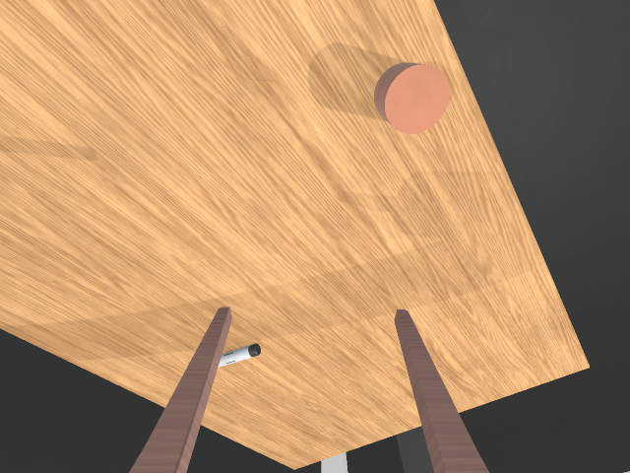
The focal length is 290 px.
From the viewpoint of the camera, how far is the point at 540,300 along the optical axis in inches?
12.70

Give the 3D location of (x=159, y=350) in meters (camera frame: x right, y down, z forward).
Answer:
(-0.193, 0.142, 0.359)

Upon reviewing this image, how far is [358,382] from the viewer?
1.327 feet

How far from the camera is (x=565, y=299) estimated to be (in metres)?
1.546

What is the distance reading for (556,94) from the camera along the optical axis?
3.295 feet

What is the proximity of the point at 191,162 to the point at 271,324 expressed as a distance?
200mm

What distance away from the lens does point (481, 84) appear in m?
0.984

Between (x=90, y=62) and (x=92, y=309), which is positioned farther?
(x=92, y=309)

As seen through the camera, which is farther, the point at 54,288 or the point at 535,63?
the point at 535,63

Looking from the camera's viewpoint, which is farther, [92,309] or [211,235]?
[92,309]

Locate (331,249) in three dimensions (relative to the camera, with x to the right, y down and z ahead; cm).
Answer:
(1.6, 1.3, 28.1)

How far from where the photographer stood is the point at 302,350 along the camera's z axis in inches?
14.31

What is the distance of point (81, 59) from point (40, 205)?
13.5 cm

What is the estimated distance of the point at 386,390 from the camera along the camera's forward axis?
1.367 feet

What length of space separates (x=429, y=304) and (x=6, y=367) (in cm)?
261.2

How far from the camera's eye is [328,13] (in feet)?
0.597

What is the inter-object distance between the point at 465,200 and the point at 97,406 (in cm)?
274.6
